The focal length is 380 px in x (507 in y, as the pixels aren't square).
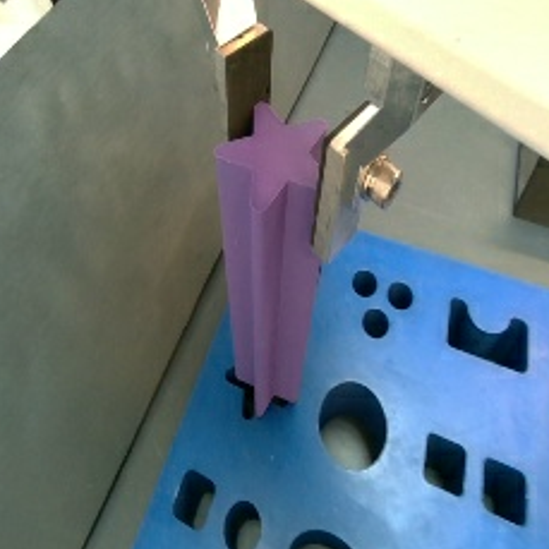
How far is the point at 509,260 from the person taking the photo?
0.346m

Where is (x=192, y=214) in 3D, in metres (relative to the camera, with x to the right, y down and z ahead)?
(-0.077, -0.042, 0.349)

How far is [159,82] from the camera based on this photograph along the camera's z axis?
0.341 m

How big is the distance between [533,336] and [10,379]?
353 mm

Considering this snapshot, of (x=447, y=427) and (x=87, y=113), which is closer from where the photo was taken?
(x=447, y=427)

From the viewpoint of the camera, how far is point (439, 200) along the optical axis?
0.383m

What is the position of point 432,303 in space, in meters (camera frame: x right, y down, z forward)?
(0.115, 0.016, 0.276)

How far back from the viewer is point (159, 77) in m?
0.341

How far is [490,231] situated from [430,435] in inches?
7.64

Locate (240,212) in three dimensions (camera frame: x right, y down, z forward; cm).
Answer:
(-1.4, -1.9, 15.4)

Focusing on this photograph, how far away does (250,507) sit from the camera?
234mm

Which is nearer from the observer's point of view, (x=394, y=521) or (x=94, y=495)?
(x=394, y=521)

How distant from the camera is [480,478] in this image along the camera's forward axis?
22.4 centimetres

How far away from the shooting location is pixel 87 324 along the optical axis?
0.915 feet

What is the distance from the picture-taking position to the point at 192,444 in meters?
0.245

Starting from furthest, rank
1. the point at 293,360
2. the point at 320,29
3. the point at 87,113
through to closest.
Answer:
1. the point at 320,29
2. the point at 87,113
3. the point at 293,360

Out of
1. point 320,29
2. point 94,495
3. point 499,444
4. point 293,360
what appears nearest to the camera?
point 293,360

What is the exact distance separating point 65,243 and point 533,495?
0.328 m

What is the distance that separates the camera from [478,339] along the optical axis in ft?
0.893

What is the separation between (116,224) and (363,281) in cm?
20.2

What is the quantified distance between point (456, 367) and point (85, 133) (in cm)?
30.6

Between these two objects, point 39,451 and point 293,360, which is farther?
point 39,451

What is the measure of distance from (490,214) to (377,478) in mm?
246
